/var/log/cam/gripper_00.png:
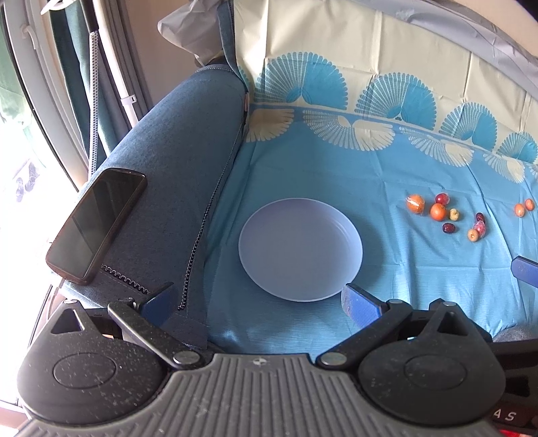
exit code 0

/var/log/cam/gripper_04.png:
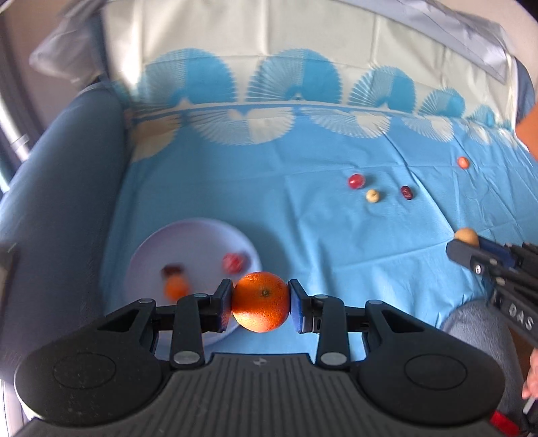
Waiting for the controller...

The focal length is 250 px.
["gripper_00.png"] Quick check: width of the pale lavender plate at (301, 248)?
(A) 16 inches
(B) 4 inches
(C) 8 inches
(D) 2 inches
C
